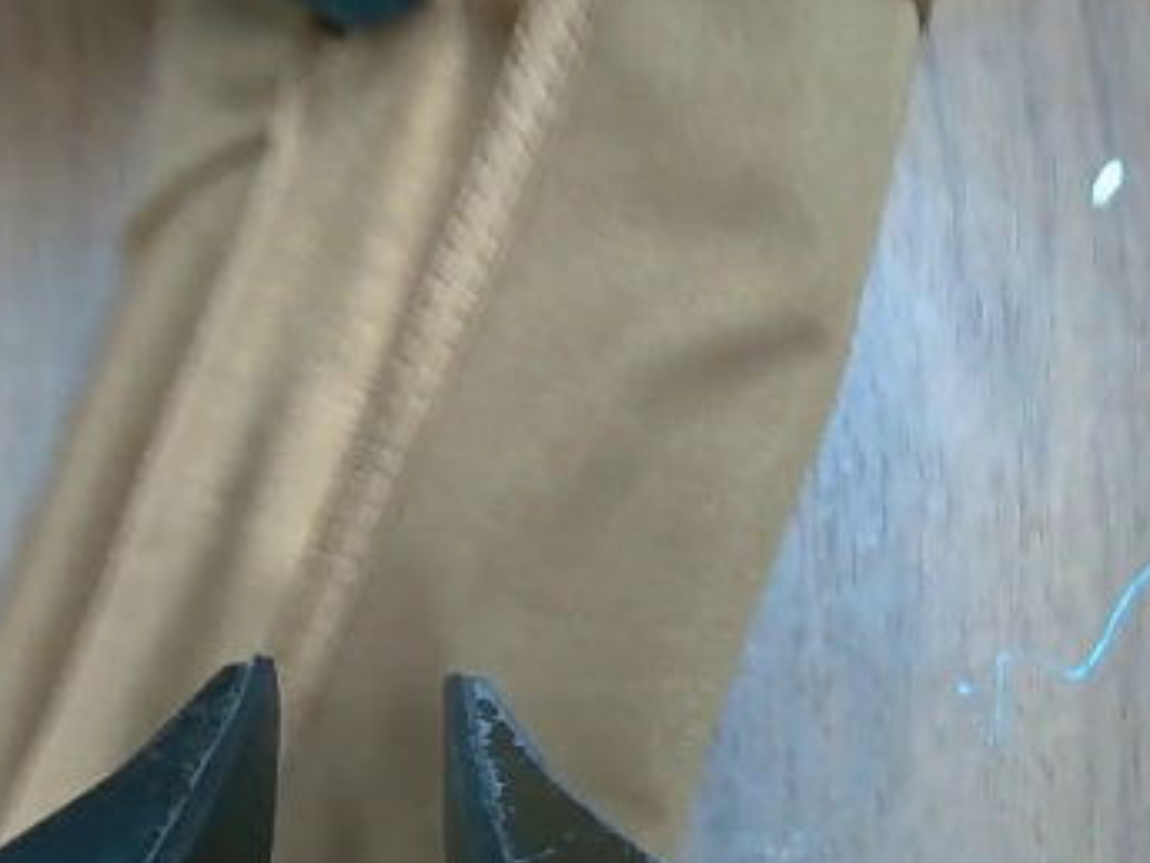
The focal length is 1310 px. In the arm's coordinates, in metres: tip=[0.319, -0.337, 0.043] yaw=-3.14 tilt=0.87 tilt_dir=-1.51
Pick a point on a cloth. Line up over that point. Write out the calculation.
Cloth: pixel (469, 362)
Going straight down, the gripper lands at: (382, 674)
Gap right in the picture ≈ 0.012 m
Gap up in the picture ≈ 0.041 m
Picture right, in the arm's axes = (cos(yaw), sin(yaw)) = (cos(-3.14), sin(-3.14)) = (-1.000, -0.002)
Picture up, in the arm's axes = (-sin(yaw), cos(yaw)) = (0.002, -1.000)
Move = gap right × picture right + gap up × picture up = 0.012 × (-1.000, -0.002) + 0.041 × (0.002, -1.000) = (-0.012, -0.041) m
New position = tip + move = (0.319, -0.337) + (-0.012, -0.041) = (0.307, -0.378) m
Length of the move = √((-0.012)² + (-0.041)²) = 0.043 m
Lined up already (within 0.02 m)? 0.043 ≥ 0.02, so no
